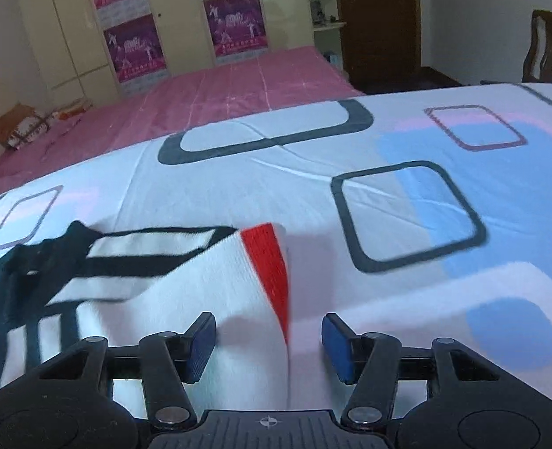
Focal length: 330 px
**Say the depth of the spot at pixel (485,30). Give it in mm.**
~1796 millimetres

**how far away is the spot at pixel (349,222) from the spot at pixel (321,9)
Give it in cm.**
~278.0 centimetres

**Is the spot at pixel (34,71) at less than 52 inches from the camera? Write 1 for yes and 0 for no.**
0

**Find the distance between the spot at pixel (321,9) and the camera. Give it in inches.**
~90.8 inches

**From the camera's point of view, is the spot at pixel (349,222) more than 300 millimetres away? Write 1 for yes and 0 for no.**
0

